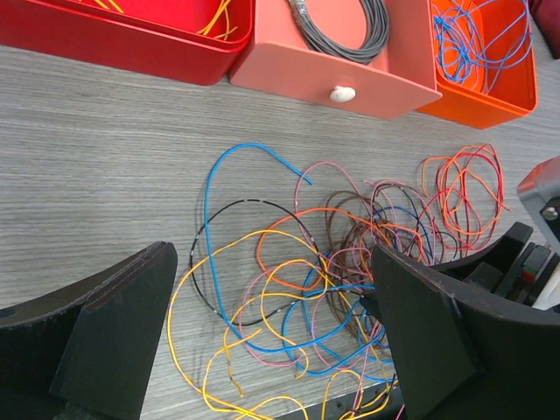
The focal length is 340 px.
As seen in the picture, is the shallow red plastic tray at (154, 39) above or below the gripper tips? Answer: above
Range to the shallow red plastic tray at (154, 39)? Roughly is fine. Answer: 8 inches
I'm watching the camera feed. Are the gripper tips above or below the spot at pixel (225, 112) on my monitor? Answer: below
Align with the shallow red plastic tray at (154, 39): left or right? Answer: left
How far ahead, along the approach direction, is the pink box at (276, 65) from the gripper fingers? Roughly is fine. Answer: 7 inches
